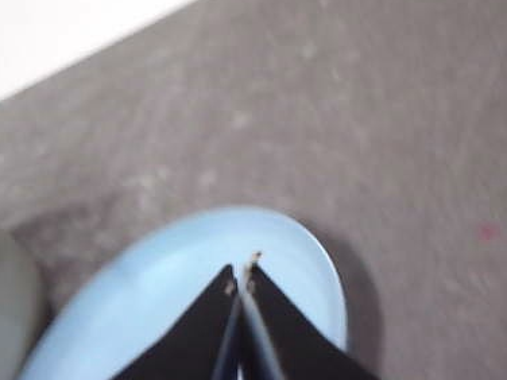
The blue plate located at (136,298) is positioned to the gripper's left.
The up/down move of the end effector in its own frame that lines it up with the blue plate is 0.142 meters down.
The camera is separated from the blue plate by 0.376 meters.
